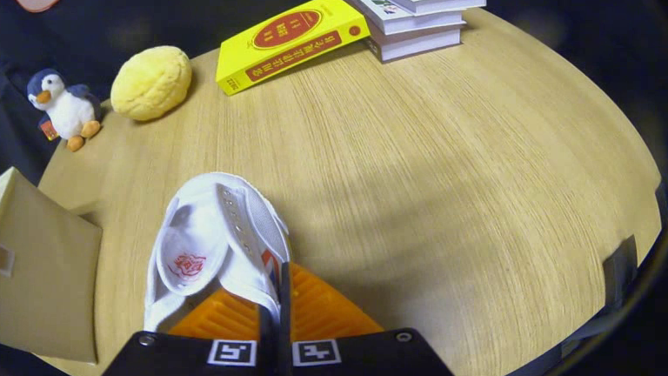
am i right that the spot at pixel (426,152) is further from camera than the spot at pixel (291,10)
No
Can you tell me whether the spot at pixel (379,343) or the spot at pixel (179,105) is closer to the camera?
spot at pixel (379,343)
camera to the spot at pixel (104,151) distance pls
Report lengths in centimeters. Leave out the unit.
41.2
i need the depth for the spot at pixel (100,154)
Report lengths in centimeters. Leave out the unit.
41.0
